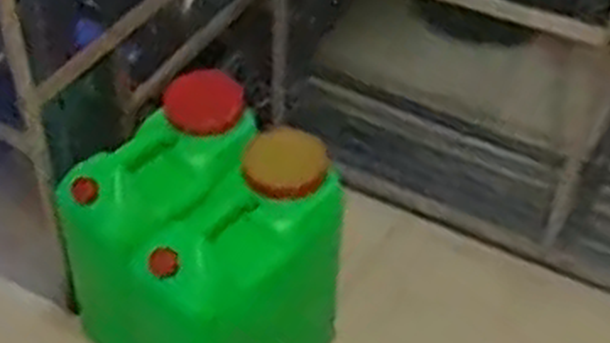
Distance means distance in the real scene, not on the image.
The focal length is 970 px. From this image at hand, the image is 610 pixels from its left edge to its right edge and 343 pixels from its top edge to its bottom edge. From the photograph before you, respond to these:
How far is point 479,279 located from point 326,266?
47.0cm

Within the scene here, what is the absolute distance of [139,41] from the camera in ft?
5.006

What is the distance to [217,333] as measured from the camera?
1.338 m

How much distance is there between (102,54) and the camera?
4.818 ft

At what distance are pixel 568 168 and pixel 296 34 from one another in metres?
0.553

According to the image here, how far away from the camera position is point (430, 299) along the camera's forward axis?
5.808 ft

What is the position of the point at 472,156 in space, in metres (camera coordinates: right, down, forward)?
(0.293, -0.026, 1.809)

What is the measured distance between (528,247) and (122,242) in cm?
73.2

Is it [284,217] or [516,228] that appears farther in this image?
[516,228]

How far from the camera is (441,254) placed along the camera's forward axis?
1.889 meters

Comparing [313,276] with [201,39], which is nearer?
[313,276]

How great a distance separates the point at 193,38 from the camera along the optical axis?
5.337 ft

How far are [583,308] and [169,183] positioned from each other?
83.6cm

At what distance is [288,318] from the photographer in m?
1.457

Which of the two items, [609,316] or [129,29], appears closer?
[129,29]

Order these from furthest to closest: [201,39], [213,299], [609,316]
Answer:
[609,316]
[201,39]
[213,299]

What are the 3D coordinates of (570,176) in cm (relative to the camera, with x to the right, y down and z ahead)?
(42.4, 1.0, 167.0)

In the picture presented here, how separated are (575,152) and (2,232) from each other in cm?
100.1

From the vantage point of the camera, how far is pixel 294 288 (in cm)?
144.2

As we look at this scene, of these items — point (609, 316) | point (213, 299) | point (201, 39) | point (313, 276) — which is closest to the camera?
point (213, 299)

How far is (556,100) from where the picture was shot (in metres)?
1.849

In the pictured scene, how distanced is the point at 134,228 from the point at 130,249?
1.35 inches

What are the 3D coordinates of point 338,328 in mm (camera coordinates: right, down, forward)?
(53, 256, 1597)
